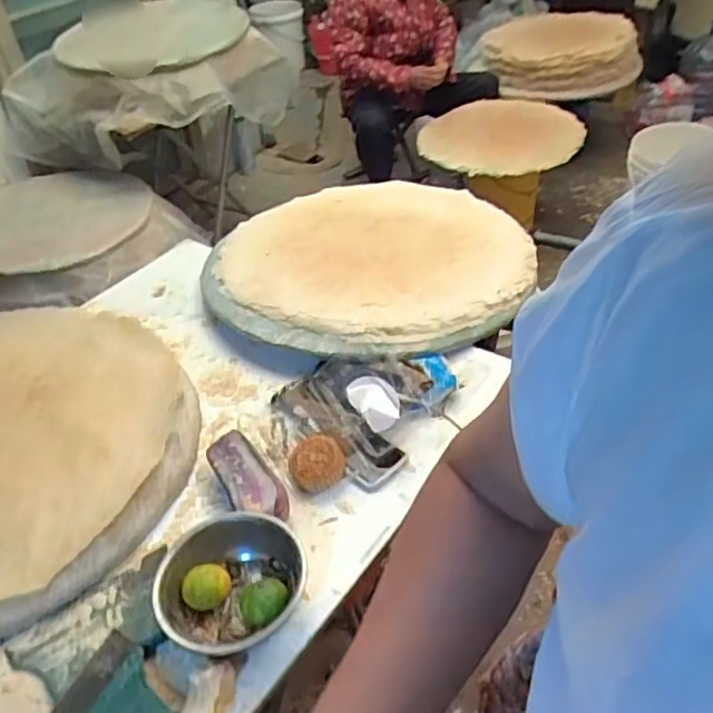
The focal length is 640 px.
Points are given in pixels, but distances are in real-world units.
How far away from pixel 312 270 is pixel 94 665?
0.751 m

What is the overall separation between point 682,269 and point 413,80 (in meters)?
2.470

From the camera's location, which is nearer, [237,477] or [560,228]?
[237,477]

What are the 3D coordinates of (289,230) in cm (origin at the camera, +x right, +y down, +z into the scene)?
(-14.0, -26.4, 132.8)

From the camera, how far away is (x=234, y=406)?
3.267 feet

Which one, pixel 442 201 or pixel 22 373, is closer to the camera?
pixel 22 373

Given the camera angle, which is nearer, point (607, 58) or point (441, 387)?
point (441, 387)

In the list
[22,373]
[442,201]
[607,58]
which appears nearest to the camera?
[22,373]

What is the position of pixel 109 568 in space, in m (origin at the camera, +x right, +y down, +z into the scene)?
(-0.306, 0.263, 0.789)

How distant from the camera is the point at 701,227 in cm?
19.2

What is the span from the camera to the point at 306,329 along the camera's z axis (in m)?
1.043

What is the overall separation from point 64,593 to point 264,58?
6.145 feet

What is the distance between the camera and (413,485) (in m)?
0.850

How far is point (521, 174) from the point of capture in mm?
2234

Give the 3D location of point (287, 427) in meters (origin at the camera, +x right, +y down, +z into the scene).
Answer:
(-0.101, 0.104, 0.937)

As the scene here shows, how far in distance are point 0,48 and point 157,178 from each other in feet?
2.116

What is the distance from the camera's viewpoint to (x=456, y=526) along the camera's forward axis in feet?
1.248

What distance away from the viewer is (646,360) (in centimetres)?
20.9

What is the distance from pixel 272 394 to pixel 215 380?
0.122m

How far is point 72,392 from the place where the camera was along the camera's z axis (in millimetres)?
1023

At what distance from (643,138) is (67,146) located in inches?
77.12

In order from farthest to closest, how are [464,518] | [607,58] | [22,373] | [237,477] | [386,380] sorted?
[607,58], [22,373], [386,380], [237,477], [464,518]

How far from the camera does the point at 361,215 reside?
4.610 feet
